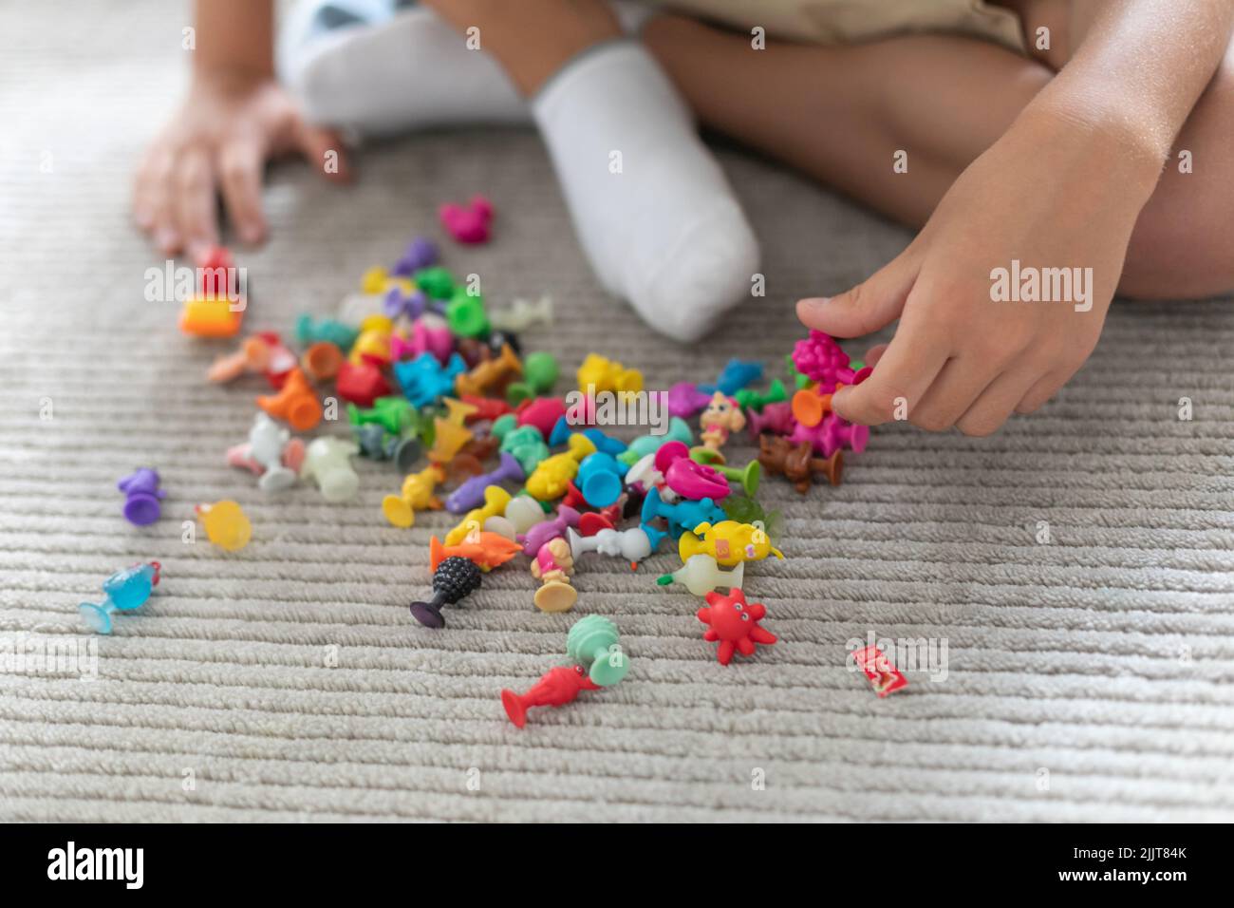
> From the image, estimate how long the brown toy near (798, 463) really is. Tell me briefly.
Roughly 2.9 cm at its longest.
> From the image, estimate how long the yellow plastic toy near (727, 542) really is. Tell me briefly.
Roughly 3.3 cm at its longest.
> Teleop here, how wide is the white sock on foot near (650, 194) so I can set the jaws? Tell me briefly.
Something like 5.6 cm.
